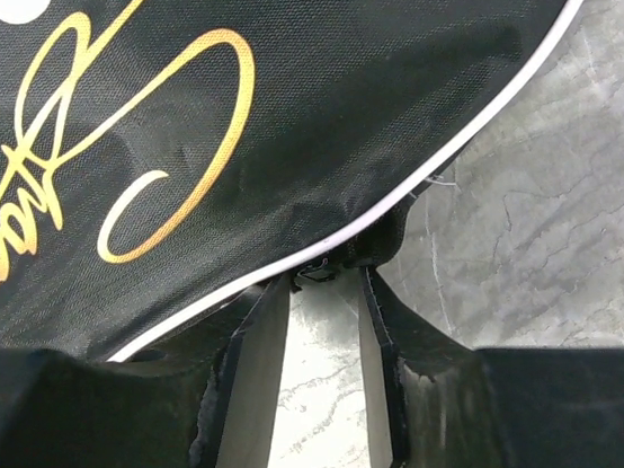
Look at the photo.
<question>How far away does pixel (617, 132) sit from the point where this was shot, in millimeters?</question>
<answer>125 millimeters from the camera.</answer>
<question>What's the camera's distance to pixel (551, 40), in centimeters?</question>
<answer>11 centimeters, roughly.</answer>
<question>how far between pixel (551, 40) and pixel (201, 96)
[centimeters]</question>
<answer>They're about 10 centimeters apart.</answer>
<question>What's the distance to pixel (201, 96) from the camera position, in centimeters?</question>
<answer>About 13 centimeters.</answer>
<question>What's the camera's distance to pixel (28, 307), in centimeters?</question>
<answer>16 centimeters.</answer>
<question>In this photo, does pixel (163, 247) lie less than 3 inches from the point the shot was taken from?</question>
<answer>No</answer>
